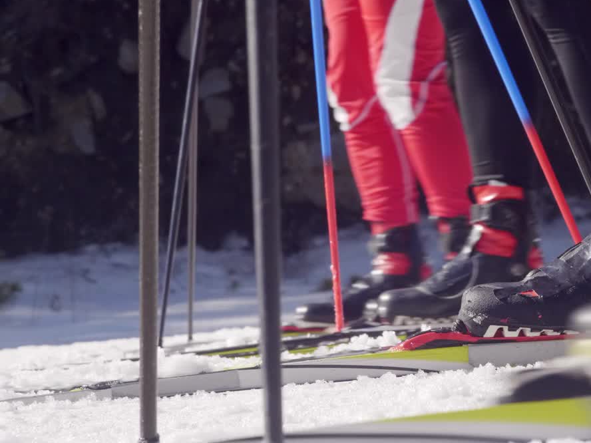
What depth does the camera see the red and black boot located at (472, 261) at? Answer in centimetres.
Looks like 189.2 cm.

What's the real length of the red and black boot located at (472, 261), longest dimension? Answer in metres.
I'd guess 0.280 m.

